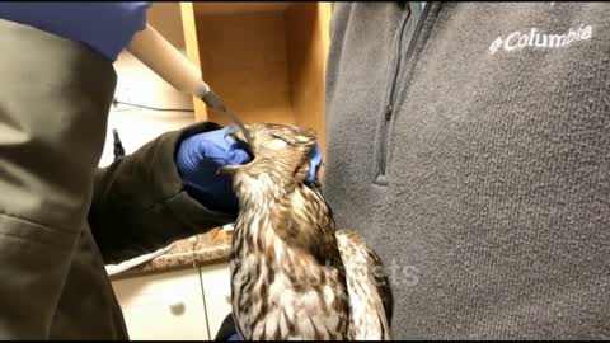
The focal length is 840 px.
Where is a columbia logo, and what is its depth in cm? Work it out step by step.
Location: (540, 40)
Edge pixels: (489, 46), (592, 33)
Size in the image = √((592 − 489)² + (46 − 33)²) = 104 px
True size ≈ 7.3 cm
Distance = focal length × true size ÷ size in the image = 840 × 7.3 ÷ 104 = 59.0 cm
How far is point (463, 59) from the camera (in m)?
0.628
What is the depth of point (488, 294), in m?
0.587
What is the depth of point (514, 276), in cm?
58.1
